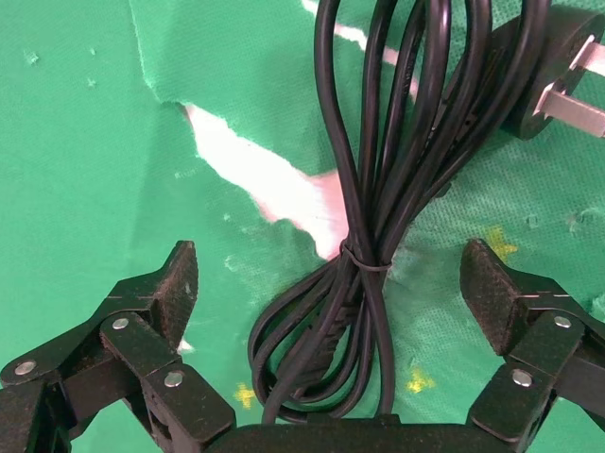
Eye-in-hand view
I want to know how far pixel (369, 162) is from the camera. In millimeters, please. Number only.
143
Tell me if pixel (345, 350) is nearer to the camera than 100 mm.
No.
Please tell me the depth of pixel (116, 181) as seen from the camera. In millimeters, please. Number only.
198
